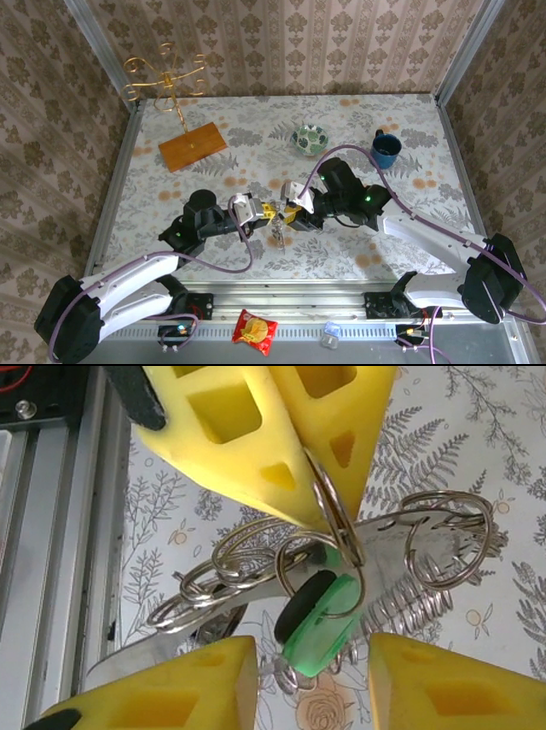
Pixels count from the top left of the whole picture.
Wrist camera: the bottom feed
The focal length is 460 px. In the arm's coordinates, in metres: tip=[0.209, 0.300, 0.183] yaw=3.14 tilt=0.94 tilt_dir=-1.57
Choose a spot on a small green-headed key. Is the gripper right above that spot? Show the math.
Small green-headed key: pixel (318, 621)
Spot straight below the gripper: (313, 662)
Error right in the picture ≈ 0.001 m
Error up in the picture ≈ 0.008 m
Picture right, in the arm's axes = (cos(yaw), sin(yaw)) = (cos(3.14), sin(3.14)) = (-1.000, 0.002)
Picture up, in the arm's axes = (-sin(yaw), cos(yaw)) = (-0.002, -1.000)
Move = error right · picture right + error up · picture up = 0.001 · (-1.000, 0.002) + 0.008 · (-0.002, -1.000) = (-0.001, -0.008) m
Target = tip + move = (0.209, 0.300) + (-0.001, -0.008) = (0.208, 0.292) m
Length of the move = √((-0.001)² + (-0.008)²) = 0.008 m
Lined up (within 0.02 m)? 0.008 < 0.02, so yes
